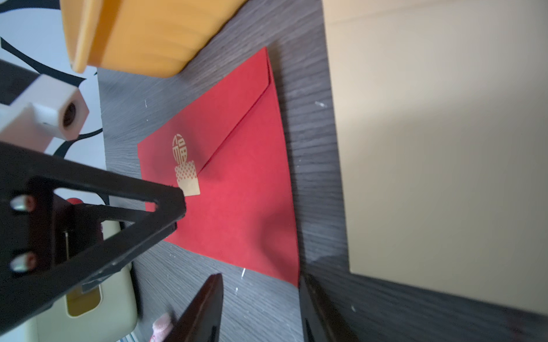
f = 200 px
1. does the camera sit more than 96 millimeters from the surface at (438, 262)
Nope
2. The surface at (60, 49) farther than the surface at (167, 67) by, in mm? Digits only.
238
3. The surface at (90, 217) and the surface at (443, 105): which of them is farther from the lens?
surface at (90, 217)
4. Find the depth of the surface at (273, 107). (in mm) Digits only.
97
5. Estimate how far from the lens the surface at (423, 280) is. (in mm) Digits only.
65
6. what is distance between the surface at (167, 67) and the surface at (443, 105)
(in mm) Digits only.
162
